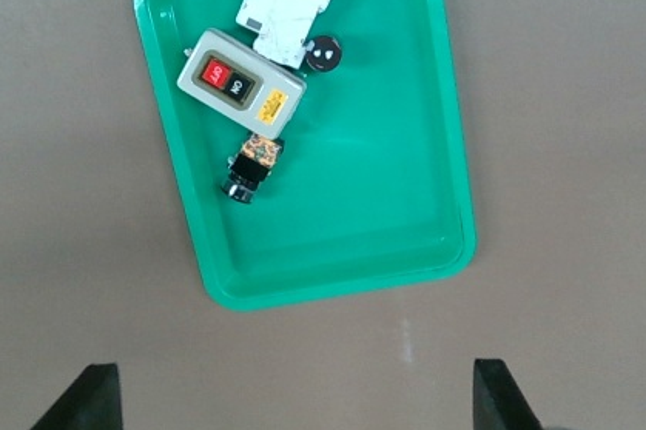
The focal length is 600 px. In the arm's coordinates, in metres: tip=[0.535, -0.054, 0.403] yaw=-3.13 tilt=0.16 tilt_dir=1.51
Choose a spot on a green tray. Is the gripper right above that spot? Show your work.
Green tray: pixel (349, 235)
Spot straight below the gripper: (331, 104)
Error right in the picture ≈ 0.014 m
Error up in the picture ≈ -0.130 m
Picture right, in the arm's axes = (cos(yaw), sin(yaw)) = (cos(-3.13), sin(-3.13)) = (-1.000, -0.012)
Picture up, in the arm's axes = (-sin(yaw), cos(yaw)) = (0.012, -1.000)
Move = error right × picture right + error up × picture up = 0.014 × (-1.000, -0.012) + (-0.130) × (0.012, -1.000) = (-0.016, 0.130) m
New position = tip + move = (0.535, -0.054) + (-0.016, 0.130) = (0.519, 0.076) m
Distance to move = √((-0.016)² + 0.130²) = 0.131 m
Lined up (within 0.02 m)? 0.131 ≥ 0.02, so no
